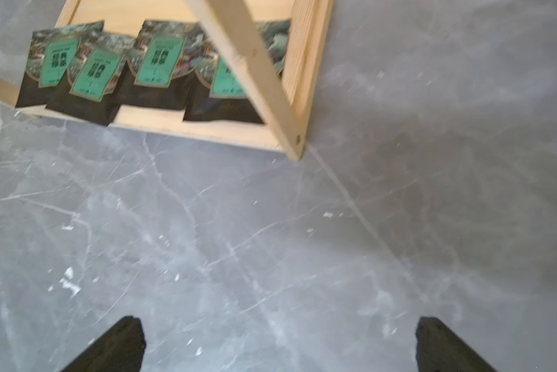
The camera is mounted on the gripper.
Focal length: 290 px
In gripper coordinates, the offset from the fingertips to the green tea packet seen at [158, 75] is 10.7 cm left, 3.7 cm up and 20.9 cm forward.
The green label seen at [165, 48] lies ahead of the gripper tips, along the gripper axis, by 22.8 cm.
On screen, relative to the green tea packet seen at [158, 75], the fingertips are lower.
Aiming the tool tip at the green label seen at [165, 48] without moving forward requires 10.5 cm left and 5.6 cm up.
